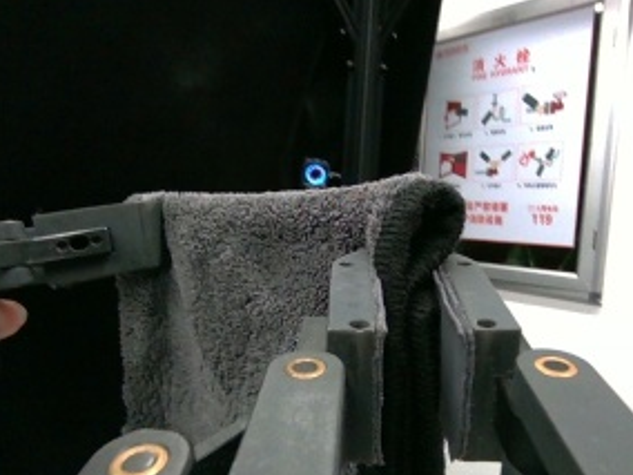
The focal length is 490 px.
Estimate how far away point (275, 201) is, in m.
0.145
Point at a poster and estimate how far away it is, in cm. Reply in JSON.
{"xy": [507, 85], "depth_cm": 132.5}
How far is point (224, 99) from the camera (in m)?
1.170
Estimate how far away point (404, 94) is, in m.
1.348
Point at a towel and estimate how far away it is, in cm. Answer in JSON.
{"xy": [212, 311], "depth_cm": 16.8}
